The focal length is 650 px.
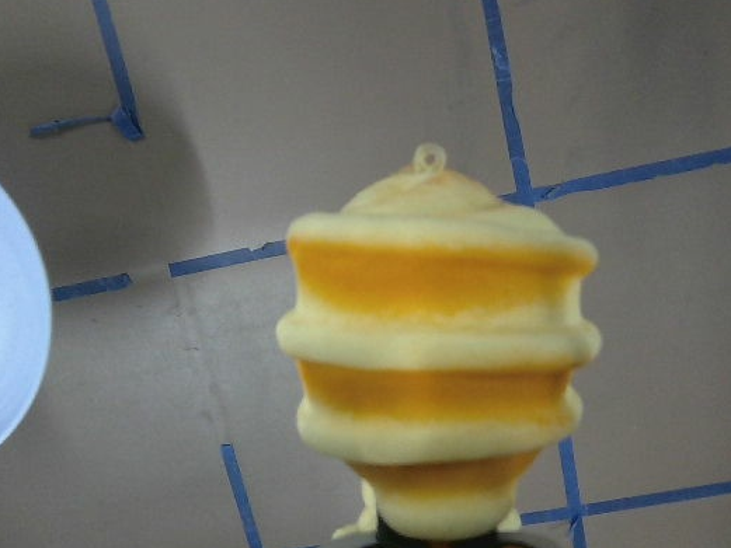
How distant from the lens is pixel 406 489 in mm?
115

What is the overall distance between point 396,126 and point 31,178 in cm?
25.2

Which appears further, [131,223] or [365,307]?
[131,223]

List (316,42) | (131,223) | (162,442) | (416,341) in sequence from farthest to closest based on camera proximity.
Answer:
(162,442), (131,223), (316,42), (416,341)

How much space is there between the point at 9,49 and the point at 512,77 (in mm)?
329

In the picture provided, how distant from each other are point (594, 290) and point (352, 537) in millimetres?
355

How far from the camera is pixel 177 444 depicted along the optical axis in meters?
0.49

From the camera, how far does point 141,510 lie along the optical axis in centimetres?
50.9

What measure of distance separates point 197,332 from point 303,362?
1.221 ft

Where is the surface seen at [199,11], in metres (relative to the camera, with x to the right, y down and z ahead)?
(-0.105, -0.167, 0.417)

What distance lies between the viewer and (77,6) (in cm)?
42.2

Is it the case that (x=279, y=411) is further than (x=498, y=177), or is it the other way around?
(x=279, y=411)

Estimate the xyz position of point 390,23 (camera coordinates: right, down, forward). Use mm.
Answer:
(16, -158, 410)

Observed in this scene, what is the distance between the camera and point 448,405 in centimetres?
10.8

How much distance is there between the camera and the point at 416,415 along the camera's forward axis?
108 mm

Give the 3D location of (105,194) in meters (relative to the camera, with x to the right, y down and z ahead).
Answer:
(-0.177, -0.055, 0.449)

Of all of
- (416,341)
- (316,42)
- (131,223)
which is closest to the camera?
(416,341)

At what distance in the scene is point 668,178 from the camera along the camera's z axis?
16.52 inches

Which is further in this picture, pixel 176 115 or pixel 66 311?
pixel 66 311

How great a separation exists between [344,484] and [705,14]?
0.40 metres

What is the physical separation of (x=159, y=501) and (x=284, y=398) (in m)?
0.13

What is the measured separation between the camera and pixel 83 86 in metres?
0.43

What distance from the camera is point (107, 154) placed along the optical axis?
17.44 inches
